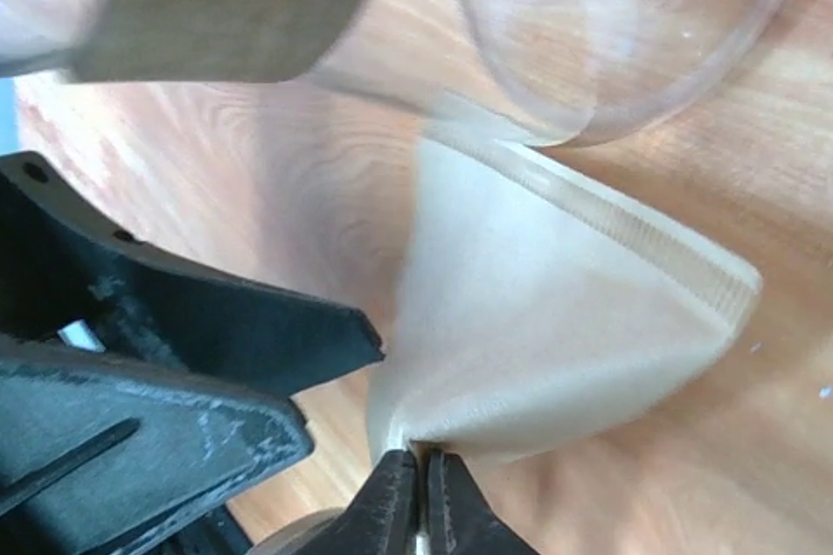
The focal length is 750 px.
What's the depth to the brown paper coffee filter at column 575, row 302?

The brown paper coffee filter at column 575, row 302 appears at a camera distance of 16.6 cm.

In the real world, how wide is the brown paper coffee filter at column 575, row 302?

The width across the brown paper coffee filter at column 575, row 302 works out to 6.2 cm.

